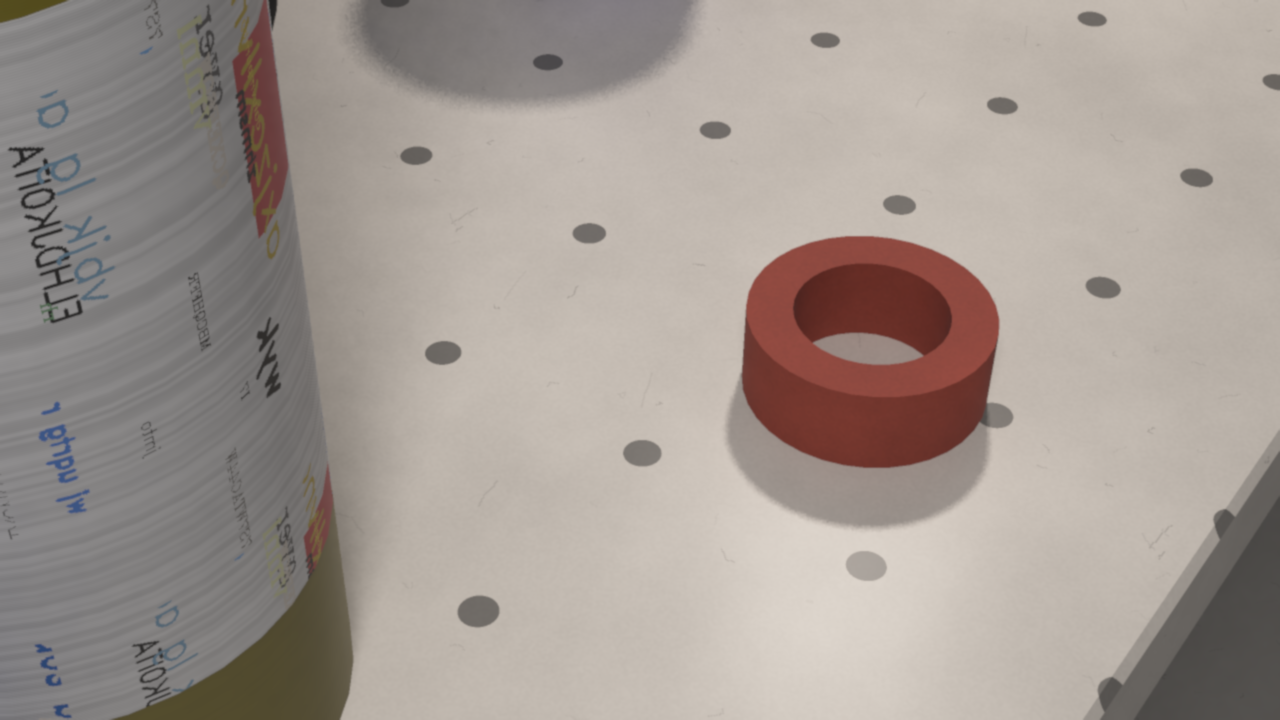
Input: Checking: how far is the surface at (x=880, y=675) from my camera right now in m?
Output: Estimated at 0.339 meters.
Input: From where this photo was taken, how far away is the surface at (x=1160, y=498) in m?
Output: Its depth is about 0.373 meters.
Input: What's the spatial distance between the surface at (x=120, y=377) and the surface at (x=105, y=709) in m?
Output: 0.061 meters or so.
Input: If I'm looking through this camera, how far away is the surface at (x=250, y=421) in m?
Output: 0.268 meters from the camera.
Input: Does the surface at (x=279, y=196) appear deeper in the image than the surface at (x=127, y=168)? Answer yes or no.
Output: Yes.
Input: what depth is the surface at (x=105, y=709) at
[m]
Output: Somewhere near 0.278 meters.
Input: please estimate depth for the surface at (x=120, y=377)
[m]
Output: It's 0.244 meters away.
